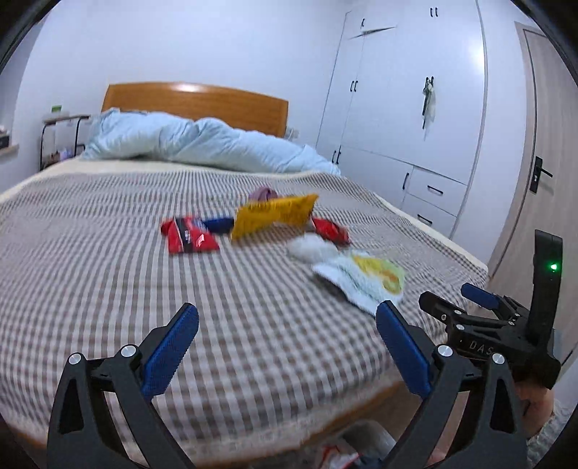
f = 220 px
What margin of depth does the spot at (448, 260) have over the yellow packet at (272, 215) (cm)? 12.8 cm
Depth-wise, which is further back, the spot at (421, 212) or the spot at (358, 158)? the spot at (358, 158)
If I'm looking through this camera, how far away is the spot at (236, 387) (cm)? 13.3 cm
Along the optical axis, what's the offset from the spot at (363, 302) to the spot at (448, 152) (cm)? 76.3 cm
If I'm looking through this camera, how far away is the spot at (231, 148) (cm)? 87.8 cm
How far is the spot at (358, 158) away from the yellow packet at (272, 215) (cm)? 166.7 cm
